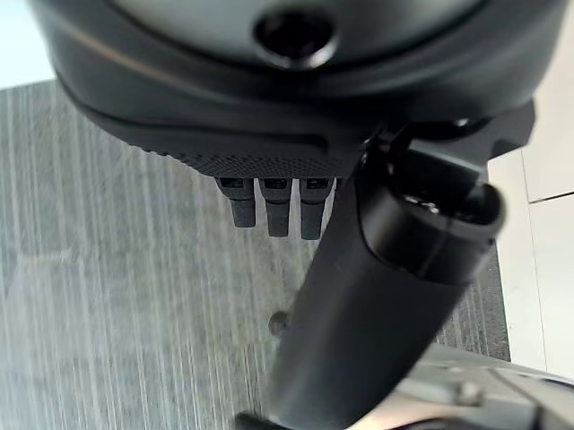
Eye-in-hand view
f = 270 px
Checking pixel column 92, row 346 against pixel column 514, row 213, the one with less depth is pixel column 514, row 213.
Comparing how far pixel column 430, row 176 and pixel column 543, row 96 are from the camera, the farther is pixel column 543, row 96.
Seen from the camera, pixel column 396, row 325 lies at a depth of 0.064 meters.
